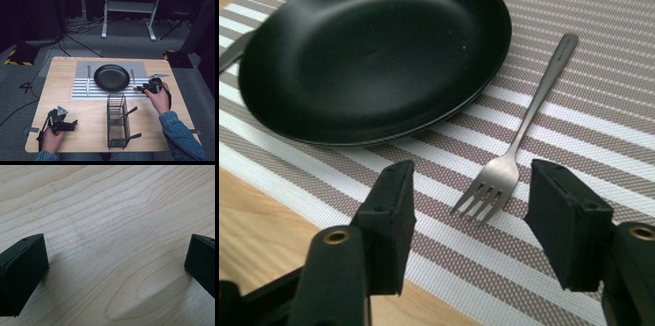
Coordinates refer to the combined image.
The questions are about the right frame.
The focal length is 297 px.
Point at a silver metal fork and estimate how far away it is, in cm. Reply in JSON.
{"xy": [515, 146], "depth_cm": 19.3}
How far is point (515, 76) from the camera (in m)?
0.227
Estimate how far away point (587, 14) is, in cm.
25.6
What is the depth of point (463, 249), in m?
0.165
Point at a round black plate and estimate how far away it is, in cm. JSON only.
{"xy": [365, 64], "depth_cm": 24.0}
